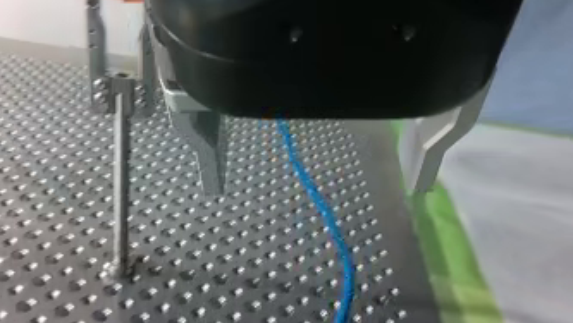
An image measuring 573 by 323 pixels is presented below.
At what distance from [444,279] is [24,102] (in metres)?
0.402

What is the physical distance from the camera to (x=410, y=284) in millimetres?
347

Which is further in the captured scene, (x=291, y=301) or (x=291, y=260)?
(x=291, y=260)

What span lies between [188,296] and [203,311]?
15 millimetres

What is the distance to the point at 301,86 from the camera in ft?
0.293

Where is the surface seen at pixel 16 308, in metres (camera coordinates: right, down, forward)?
(-0.142, 0.077, 0.272)

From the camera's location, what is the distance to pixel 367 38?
0.083 m

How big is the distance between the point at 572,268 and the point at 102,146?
0.391m

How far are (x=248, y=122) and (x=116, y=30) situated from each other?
2.179ft

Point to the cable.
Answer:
(341, 243)

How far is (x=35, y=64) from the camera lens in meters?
0.581

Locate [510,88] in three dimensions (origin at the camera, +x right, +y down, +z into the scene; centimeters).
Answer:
(35.4, -11.6, 83.9)

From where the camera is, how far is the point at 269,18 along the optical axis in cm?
7.9

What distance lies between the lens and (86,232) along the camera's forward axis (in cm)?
34.1

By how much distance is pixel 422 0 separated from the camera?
3.10 inches

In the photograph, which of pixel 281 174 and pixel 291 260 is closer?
pixel 291 260

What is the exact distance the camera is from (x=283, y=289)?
323 millimetres

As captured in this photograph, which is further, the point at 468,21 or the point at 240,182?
the point at 240,182
